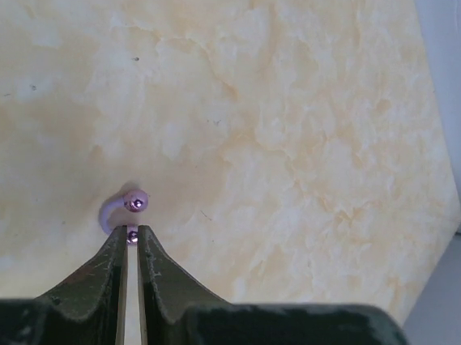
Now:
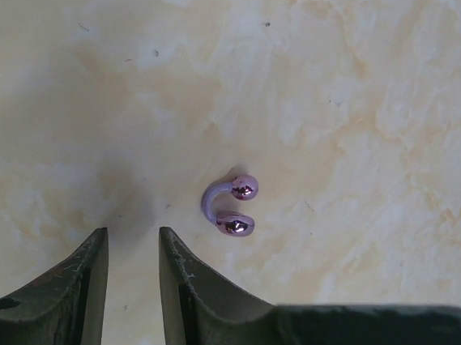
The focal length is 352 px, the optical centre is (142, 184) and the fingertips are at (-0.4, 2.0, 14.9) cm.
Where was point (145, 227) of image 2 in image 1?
[43, 243]
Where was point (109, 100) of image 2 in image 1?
out of view
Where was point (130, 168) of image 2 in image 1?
[21, 189]
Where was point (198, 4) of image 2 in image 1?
[68, 45]
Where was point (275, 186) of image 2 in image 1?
[168, 199]
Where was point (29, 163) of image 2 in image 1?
out of view
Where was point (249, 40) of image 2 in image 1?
[121, 72]
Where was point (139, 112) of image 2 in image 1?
[24, 139]
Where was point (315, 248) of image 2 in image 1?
[219, 254]
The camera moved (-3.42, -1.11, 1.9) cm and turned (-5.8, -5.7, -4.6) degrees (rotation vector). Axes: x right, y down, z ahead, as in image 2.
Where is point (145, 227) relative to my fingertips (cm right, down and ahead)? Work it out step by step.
In image 1: (43, 243)
Lens distortion: small
With the camera's turn undone = (43, 243) rotated by (5.8, 5.7, 4.6) degrees = (78, 199)
Parallax in x = 78 - 145 = -67 px
Pixels from centre = 78 - 142 = -64 px
Depth = (focal length * move right - pixels from centre * move ahead) / parallax = (352 * (-3.42) - (-64) * 1.9) / (-67) = (-1203.84 - (-121.6)) / (-67) = -1082.24 / (-67) = 16.2 cm
Right of the camera = (x - centre x) * depth / focal length = (145 - 142) * 16.2 / 352 = 0.1 cm
Down from the camera = (y - centre y) * depth / focal length = (227 - 184) * 16.2 / 352 = 2.0 cm
From the fingertips = (right, down, depth) - fingertips = (0.1, 2.0, 16.2) - (-0.4, 2.0, 14.9) = (0.5, 0.0, 1.3) cm
If I closed now, would that point be between the fingertips? maybe
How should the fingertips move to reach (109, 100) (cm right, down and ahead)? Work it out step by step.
In image 1: out of view, so can't triangulate
Estimated depth ~ 13.5 cm
Right of the camera = (x - centre x) * depth / focal length = (109 - 142) * 13.5 / 352 = -1.3 cm
Down from the camera = (y - centre y) * depth / focal length = (100 - 184) * 13.5 / 352 = -3.2 cm
From the fingertips = (right, down, depth) - fingertips = (-1.3, -3.2, 13.5) - (-0.4, 2.0, 14.9) = (-0.9, -5.2, -1.4) cm
If I closed now, would that point be between the fingertips? no
